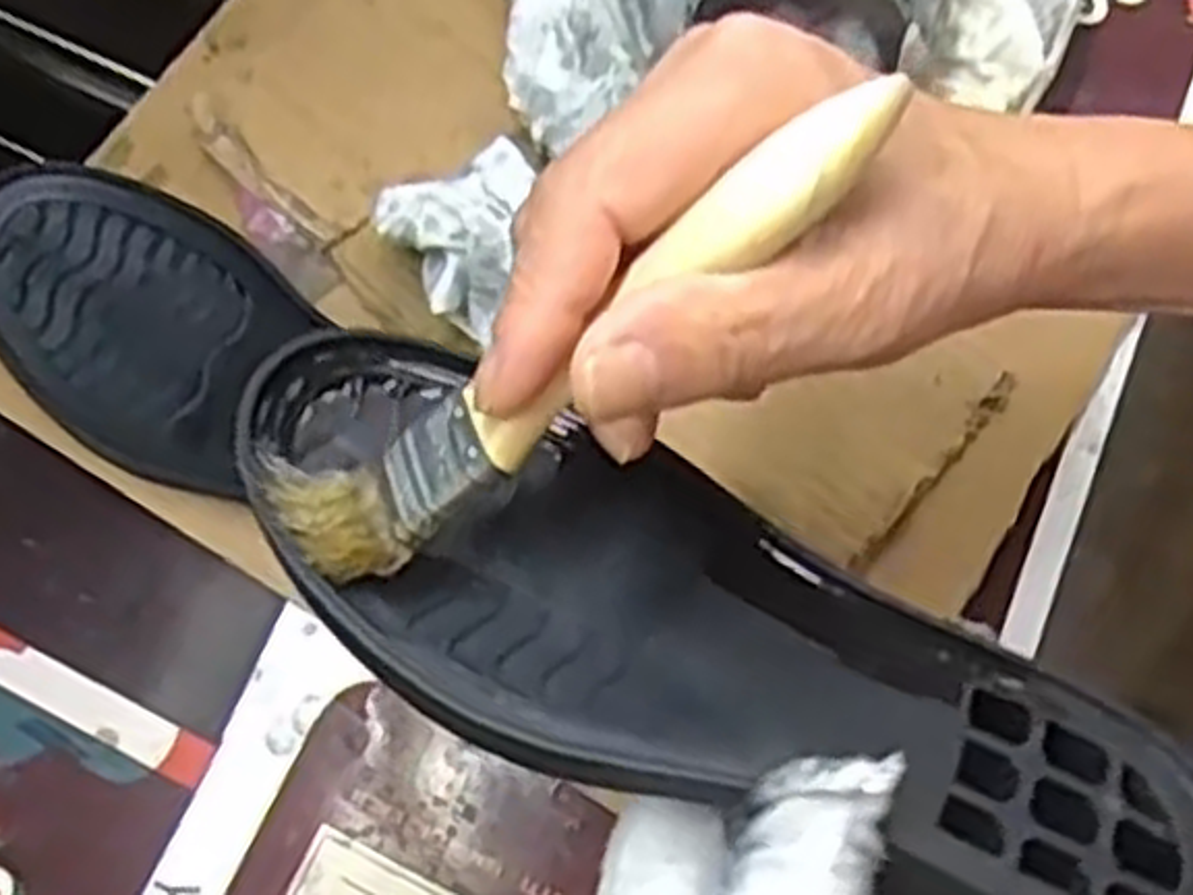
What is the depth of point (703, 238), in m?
0.252
